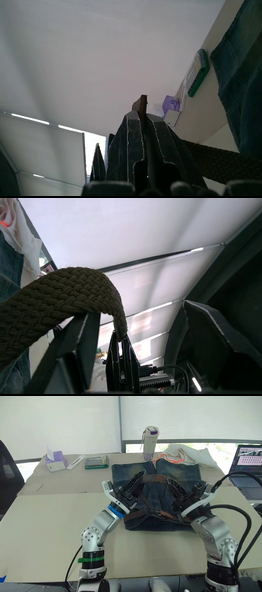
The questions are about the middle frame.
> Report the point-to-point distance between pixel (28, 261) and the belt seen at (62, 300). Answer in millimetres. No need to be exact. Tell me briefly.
Best guess: 566mm.
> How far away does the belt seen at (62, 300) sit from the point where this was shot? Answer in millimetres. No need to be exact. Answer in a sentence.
The depth is 75mm.
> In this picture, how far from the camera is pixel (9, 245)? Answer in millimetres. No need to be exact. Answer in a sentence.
It's 446mm away.
